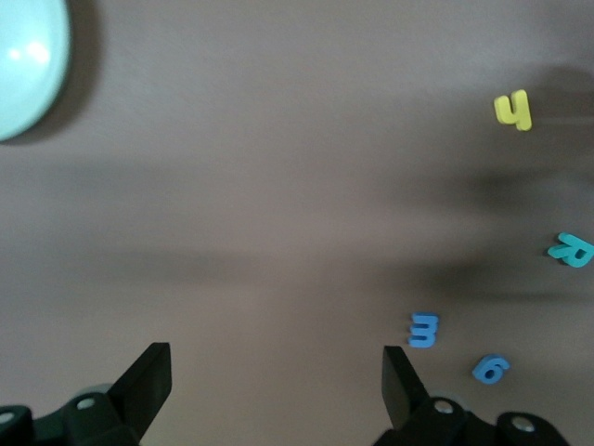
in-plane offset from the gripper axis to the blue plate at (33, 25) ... left 21.1 cm; up 21.7 cm
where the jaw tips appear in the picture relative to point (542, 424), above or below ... above
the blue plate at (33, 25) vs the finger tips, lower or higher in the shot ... higher
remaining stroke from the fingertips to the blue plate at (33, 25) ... 15.3 cm
